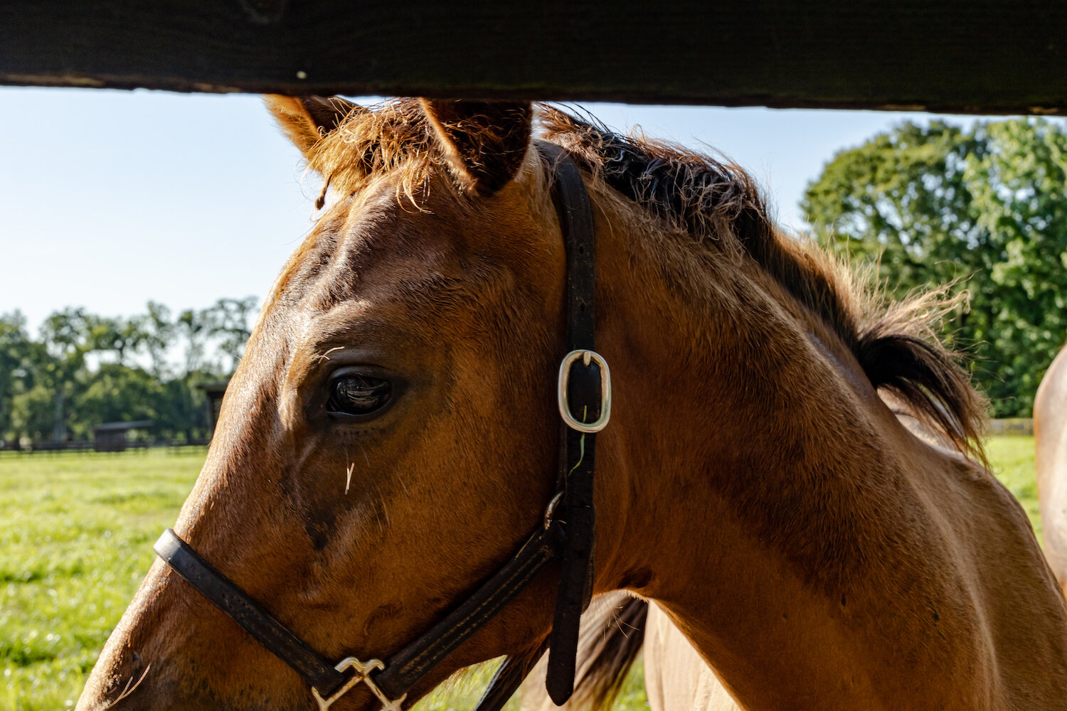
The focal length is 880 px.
The real width of the metal buckle seen at (603, 390) is roughly 0.03 meters.
In real life, the metal buckle seen at (603, 390) is about 0.05 meters long.
